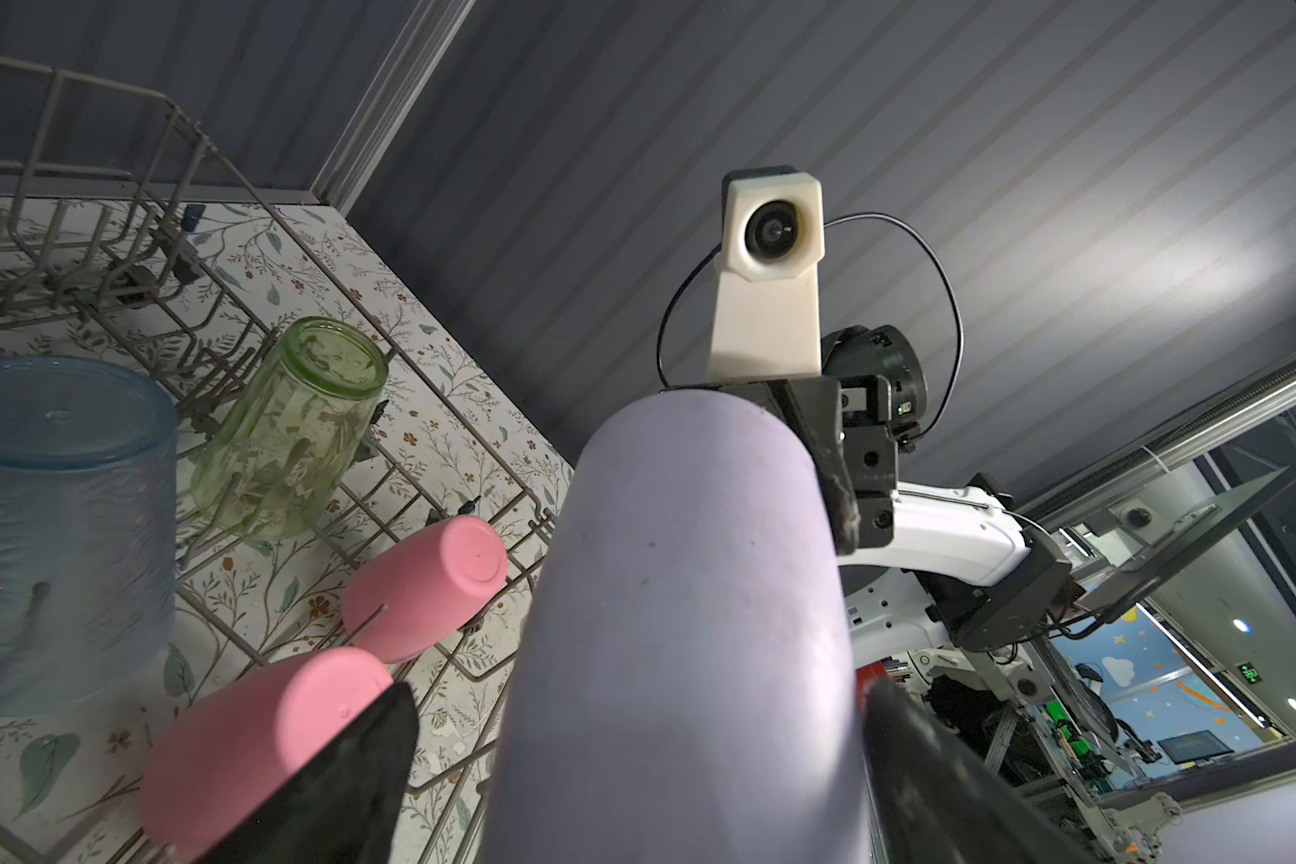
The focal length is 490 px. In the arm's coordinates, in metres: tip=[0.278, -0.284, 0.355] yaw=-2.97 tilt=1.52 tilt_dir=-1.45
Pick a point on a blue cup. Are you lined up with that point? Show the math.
Blue cup: pixel (60, 405)
Spot straight below the gripper: below the image
Offset right in the image ≈ -0.166 m
Offset up in the image ≈ 0.114 m
Image right, in the arm's axes = (cos(yaw), sin(yaw)) = (cos(-2.97), sin(-2.97)) = (-0.985, -0.171)
Image up, in the arm's axes = (-sin(yaw), cos(yaw)) = (0.171, -0.985)
Move = offset right · image right + offset up · image up = -0.166 · (-0.985, -0.171) + 0.114 · (0.171, -0.985) = (0.183, -0.084) m
Goal = tip + move = (0.278, -0.284) + (0.183, -0.084) = (0.461, -0.368) m
Distance to move = √(0.183² + (-0.084)²) = 0.201 m
Lined up (within 0.02 m)? 0.201 ≥ 0.02, so no
